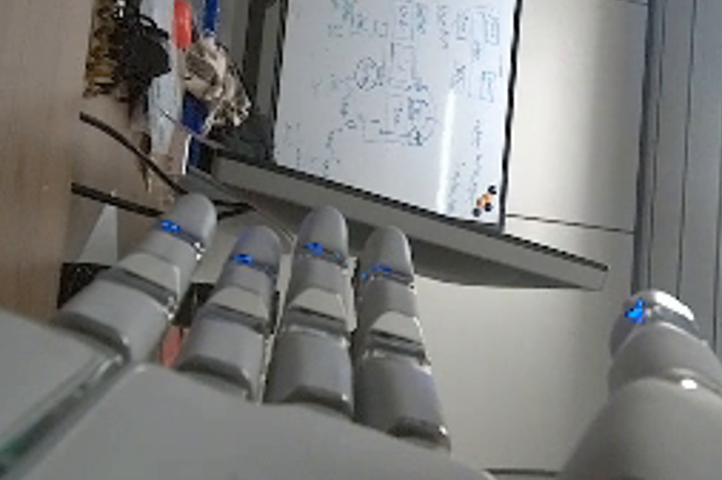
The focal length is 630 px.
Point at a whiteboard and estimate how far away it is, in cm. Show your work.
Position in the image: (400, 27)
Opposite edges: (288, 4), (515, 28)
Size in pixels = √((515 − 288)² + (28 − 4)²) = 228 px
Actual size ≈ 74.7 cm
Depth = focal length × actual size / size in pixels = 630 × 74.7 / 228 = 206.4 cm
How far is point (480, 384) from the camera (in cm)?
231.3
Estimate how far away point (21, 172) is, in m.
0.352
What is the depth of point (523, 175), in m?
2.364
